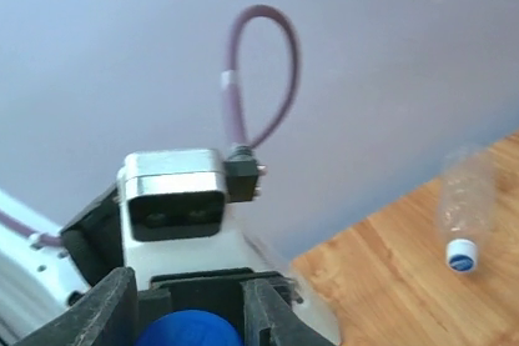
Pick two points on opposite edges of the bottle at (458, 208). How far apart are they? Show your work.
True size ≈ 5.8 cm
Endpoints: (438, 206), (491, 212)
Apparent size = √((491 − 438)² + (212 − 206)²) = 53 px
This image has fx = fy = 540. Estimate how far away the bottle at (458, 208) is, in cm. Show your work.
Distance from the camera = focal length × true size ÷ apparent size = 540 × 5.8 ÷ 53 = 59.1 cm
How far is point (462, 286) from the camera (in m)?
0.583
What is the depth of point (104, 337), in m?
0.106
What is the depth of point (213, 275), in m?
0.245
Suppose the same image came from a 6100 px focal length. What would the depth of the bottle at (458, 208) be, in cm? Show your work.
Distance from the camera = focal length × true size ÷ apparent size = 6100 × 5.8 ÷ 53 = 667.5 cm
